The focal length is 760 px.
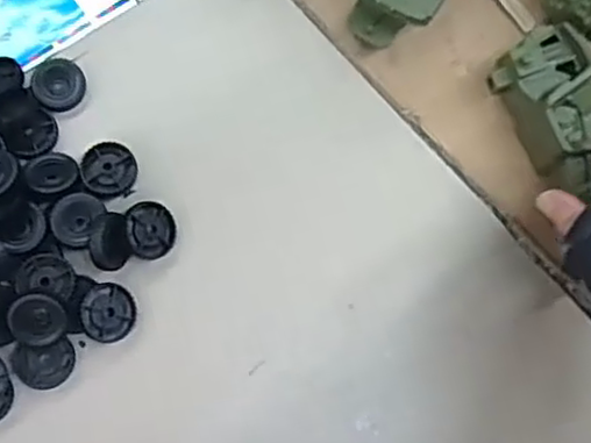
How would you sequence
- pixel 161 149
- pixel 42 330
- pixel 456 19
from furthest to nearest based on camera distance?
pixel 456 19 → pixel 161 149 → pixel 42 330

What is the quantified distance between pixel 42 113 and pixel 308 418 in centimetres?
32.4

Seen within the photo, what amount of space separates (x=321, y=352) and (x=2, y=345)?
24.0cm

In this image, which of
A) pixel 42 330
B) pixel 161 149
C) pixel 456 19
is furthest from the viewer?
pixel 456 19

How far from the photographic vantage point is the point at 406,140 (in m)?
0.646

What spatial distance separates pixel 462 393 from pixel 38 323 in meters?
0.319

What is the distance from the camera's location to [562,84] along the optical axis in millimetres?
596

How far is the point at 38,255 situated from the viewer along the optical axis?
567 millimetres

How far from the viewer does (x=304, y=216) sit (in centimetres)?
61.3

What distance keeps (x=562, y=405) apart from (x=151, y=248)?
1.091 feet

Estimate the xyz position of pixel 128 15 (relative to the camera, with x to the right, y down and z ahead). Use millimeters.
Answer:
(-146, -180, 656)

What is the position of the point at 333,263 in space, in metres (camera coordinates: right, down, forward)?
(0.029, 0.033, 0.605)

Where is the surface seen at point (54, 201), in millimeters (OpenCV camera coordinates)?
(-187, -15, 577)

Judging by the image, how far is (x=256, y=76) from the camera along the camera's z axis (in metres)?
0.650

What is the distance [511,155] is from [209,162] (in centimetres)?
24.9

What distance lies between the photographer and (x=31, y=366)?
0.557 metres

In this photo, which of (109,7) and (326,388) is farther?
(109,7)

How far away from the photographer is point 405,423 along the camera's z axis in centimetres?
58.0

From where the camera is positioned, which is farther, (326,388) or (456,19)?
(456,19)

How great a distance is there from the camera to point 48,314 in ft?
1.784

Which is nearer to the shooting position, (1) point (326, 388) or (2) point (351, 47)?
(1) point (326, 388)

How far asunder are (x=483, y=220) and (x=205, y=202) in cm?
22.2

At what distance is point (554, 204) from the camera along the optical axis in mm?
516
